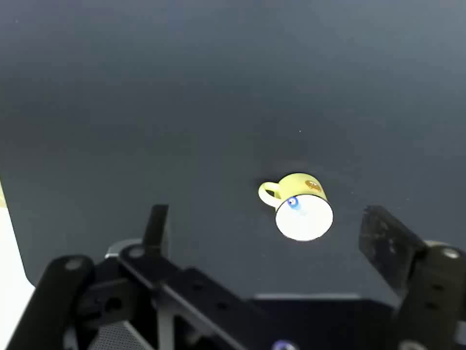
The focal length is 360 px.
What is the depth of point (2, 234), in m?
1.698
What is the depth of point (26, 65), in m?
0.597
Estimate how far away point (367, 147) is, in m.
0.608
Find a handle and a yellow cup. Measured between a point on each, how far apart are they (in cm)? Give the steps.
Handle: pixel (269, 186), depth ≈ 64.3 cm
Yellow cup: pixel (299, 202), depth ≈ 57.7 cm
Offset in the image plane ≈ 4.3 cm
Depth offset = 64.3 - 57.7 = 6.6 cm
Total distance = √(offset in the image plane² + depth offset²) = √(4.3² + 6.6²) = 7.9 cm
